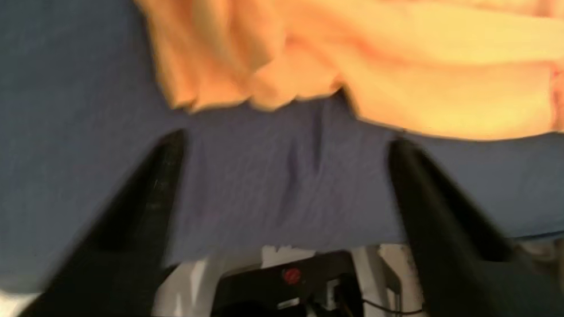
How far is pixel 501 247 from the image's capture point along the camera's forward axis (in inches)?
3.31

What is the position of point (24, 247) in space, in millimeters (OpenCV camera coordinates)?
(-125, 43, 172)

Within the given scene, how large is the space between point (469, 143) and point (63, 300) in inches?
12.21

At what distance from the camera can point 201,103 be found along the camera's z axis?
16.9 centimetres

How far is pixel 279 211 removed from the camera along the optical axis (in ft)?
0.78

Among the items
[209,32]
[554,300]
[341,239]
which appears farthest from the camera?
[341,239]

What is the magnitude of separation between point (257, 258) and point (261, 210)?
1.281 feet

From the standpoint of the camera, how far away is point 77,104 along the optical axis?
15.8cm

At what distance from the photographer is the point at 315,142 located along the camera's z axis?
22.5cm

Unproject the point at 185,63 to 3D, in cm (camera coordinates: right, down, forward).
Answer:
(-4.2, -4.1, 16.0)

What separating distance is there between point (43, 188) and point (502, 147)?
1.126ft

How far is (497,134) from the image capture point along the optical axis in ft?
1.01

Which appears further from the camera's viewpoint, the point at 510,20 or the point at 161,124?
the point at 510,20

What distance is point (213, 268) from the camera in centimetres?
55.2

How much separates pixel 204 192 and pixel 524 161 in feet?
1.01

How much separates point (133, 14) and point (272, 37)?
0.06 metres

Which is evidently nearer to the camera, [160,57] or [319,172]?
[160,57]

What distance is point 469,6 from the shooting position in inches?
11.22

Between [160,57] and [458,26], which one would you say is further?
[458,26]

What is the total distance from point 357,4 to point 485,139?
179mm

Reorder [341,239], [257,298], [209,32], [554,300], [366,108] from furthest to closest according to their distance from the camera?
[257,298] > [341,239] > [366,108] > [209,32] > [554,300]

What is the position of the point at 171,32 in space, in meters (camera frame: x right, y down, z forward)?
(-0.046, -0.052, 0.150)

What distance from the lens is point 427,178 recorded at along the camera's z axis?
0.327ft
